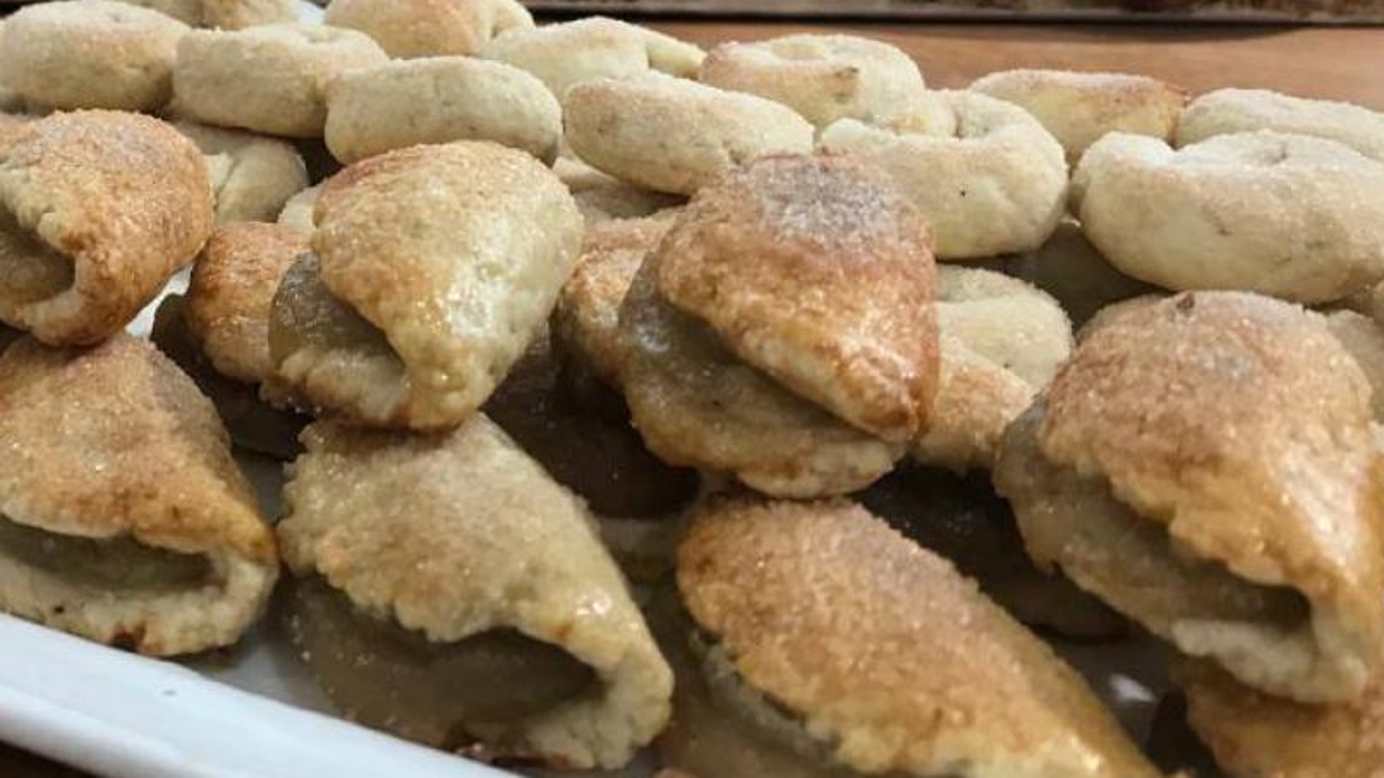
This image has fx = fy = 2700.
What's the depth of the sugar-dusted pastry at (1213, 485) in this frame? Answer in a sentence.
I'd estimate 370 mm.
Give me the depth of the sweet potato filling at (426, 672). Answer in a sentence.
I'd say 390 mm.
Find the distance between pixel (783, 404) and the camera. Answer in a sentence.
I'd estimate 399 mm.
Depth reading at pixel (47, 557)? Tell me briefly.
About 409 mm from the camera.
is the camera less than 200 mm away from pixel (983, 399)
Reply YES or NO.
NO.
What depth does the camera see pixel (91, 251) at? Tell me briefly.
431 mm, roughly.
How much distance lies between pixel (983, 399) and the sugar-dusted pastry at (1213, 485), point to point? Answer in a sentence.
I get 48 mm.
